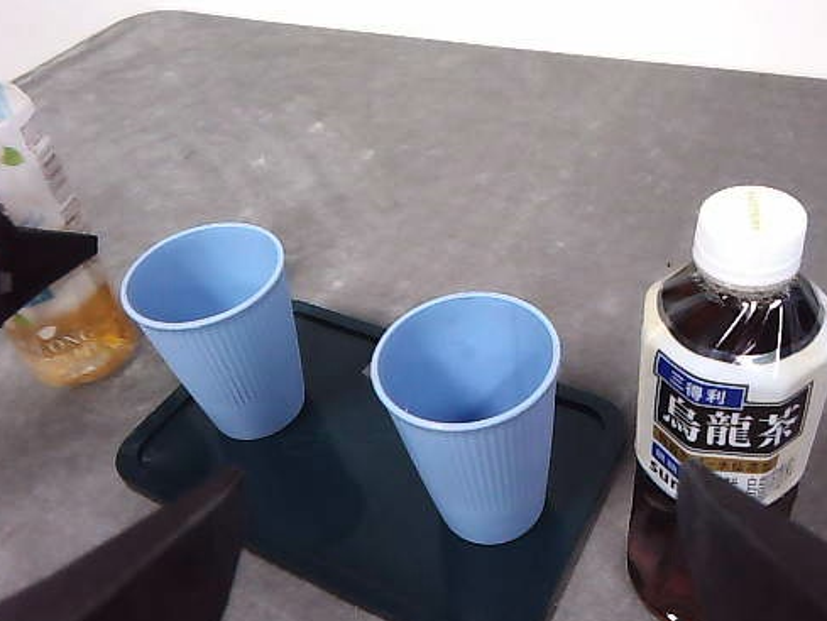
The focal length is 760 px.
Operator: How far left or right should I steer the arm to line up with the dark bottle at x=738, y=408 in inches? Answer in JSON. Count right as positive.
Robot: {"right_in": 3.4}
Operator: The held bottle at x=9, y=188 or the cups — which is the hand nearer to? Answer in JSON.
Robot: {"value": "cups"}
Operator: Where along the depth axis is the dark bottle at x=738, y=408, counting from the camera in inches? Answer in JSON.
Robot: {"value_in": 9.5}
